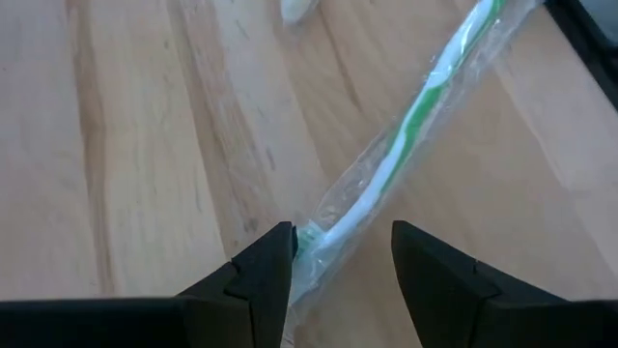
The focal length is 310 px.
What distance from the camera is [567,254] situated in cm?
12.0

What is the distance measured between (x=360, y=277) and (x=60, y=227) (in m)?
0.117

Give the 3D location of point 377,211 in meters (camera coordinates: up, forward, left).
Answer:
(-0.013, 0.124, -0.026)

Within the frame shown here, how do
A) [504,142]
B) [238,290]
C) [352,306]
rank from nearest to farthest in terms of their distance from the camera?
[238,290], [352,306], [504,142]

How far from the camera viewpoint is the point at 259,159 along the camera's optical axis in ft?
0.427

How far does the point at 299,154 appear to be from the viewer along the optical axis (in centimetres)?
13.1

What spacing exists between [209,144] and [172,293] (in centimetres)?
5.9

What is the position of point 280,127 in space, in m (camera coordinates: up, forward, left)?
(0.021, 0.135, 0.013)

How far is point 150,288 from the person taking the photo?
0.373ft

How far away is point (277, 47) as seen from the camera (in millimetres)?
147

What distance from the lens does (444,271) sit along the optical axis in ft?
0.230

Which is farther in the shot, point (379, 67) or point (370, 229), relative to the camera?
point (379, 67)

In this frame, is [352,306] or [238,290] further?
[352,306]

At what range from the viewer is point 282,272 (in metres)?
0.084

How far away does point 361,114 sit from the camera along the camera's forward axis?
0.137 metres

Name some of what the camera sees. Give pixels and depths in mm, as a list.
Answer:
- green toothbrush (415,127): 134 mm

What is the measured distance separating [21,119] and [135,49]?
0.184 ft
